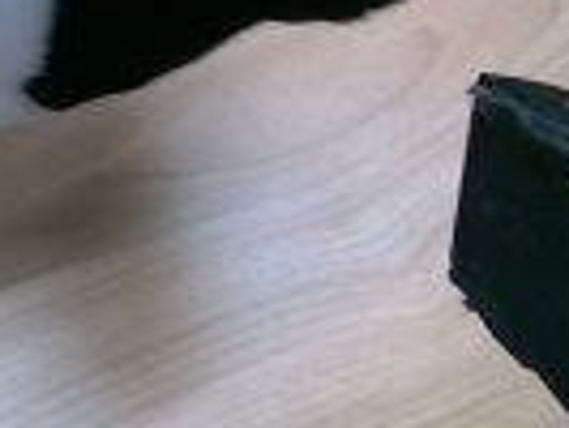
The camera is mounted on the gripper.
So how far is pixel (549, 23) from pixel (318, 143)? Give it in cm.
Answer: 7.8 cm
checking depth order, pixel (489, 348) or pixel (10, 83) nearer the camera?
Answer: Pixel (10, 83)
Camera-to-pixel (181, 147) range? Give it in cm.
Answer: 21.1 cm
Checking: how far is pixel (549, 23) from my camera right now? Give it in cm.
Answer: 25.9 cm
How far away from the viewer does pixel (216, 169) sit? Give it in cm.
Answer: 21.1 cm
